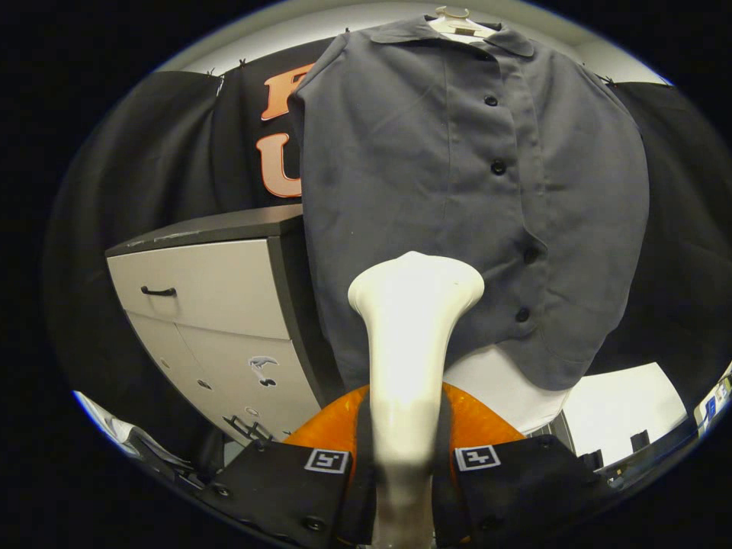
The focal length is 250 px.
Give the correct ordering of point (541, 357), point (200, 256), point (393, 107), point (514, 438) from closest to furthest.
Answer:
point (514, 438), point (393, 107), point (541, 357), point (200, 256)

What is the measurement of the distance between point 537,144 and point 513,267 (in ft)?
0.533

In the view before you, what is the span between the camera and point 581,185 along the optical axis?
0.182 meters

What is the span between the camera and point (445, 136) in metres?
0.210

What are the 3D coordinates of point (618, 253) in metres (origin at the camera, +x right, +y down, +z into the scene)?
(0.296, -0.035, 0.182)

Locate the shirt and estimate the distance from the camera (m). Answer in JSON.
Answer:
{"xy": [466, 199], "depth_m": 0.221}

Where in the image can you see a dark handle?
[165, 293]

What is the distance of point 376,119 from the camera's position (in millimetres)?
218

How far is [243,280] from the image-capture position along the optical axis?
0.933ft

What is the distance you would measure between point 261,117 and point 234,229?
1.020 meters

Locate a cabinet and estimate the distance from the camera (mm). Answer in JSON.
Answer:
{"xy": [214, 304], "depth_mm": 315}

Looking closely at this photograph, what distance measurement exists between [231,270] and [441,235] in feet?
0.820

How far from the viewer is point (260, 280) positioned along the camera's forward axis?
0.911 ft

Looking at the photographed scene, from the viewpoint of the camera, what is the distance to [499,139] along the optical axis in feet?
0.634

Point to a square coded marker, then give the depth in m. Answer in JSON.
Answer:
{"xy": [325, 460], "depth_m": 0.060}

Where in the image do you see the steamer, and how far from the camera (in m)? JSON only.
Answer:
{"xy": [409, 343], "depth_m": 0.122}

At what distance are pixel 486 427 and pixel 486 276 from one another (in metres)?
0.186

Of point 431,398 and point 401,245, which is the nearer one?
point 431,398

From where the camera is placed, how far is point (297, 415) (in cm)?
42.8

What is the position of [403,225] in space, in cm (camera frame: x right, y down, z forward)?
(3.6, -5.6, 23.9)

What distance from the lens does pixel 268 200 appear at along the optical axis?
105.9cm

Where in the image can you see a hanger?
(452, 18)

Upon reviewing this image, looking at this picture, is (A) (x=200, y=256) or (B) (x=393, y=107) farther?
(A) (x=200, y=256)
